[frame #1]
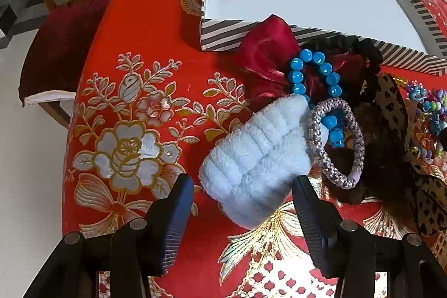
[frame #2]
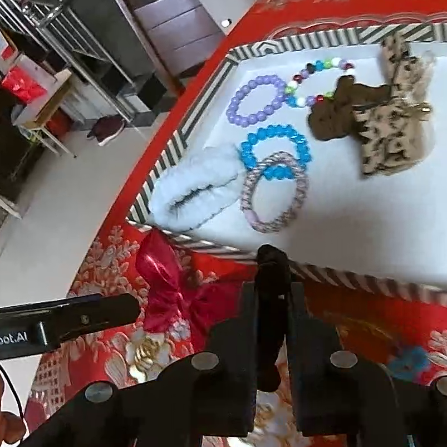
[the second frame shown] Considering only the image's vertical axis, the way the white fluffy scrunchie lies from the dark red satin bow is up.
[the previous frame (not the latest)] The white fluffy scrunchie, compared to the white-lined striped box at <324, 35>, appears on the left side in the image.
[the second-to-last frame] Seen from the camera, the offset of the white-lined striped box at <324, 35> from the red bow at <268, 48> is 4.8 cm right, 1.8 cm up and 1.3 cm forward.
